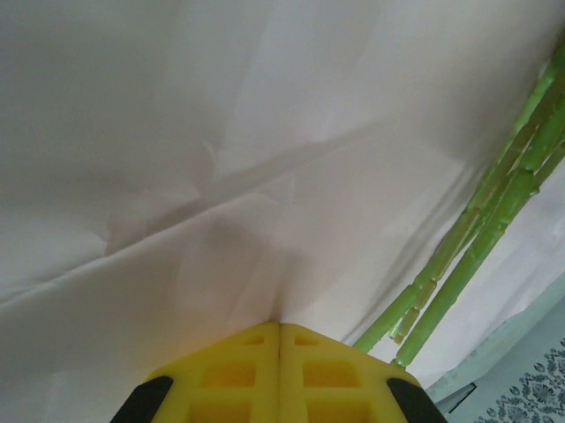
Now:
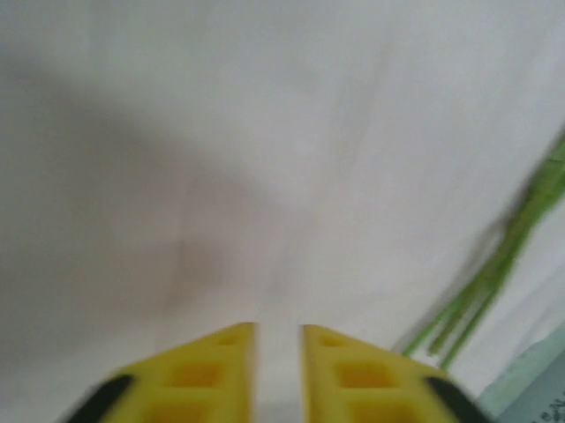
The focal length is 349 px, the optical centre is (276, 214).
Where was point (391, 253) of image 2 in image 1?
[294, 104]
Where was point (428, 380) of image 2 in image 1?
on the gripper
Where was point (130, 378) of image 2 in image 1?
on the gripper
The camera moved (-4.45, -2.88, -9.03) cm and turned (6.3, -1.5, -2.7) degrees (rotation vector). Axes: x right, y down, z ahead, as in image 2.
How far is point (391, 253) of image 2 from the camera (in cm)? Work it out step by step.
Same point in image 1: (294, 104)
Lens distortion: small
Without the rotation = (294, 104) rotated by (-6.3, 1.5, 2.7) degrees = (307, 146)
Disparity in y = 146 − 253 = -107 px
Pixels from centre = 146 − 214 = -68 px
Depth = (focal length × move down − pixels from centre × move ahead) ÷ disparity = (349 × (-2.88) − (-68) × (-9.03)) ÷ (-107) = (-1005.12 − 614.04) ÷ (-107) = -1619.16 ÷ (-107) = 15.1 cm
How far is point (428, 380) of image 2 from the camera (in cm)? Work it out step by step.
Same point in image 1: it moves with the camera, so can't triangulate
Estimated depth ≈ 6.3 cm
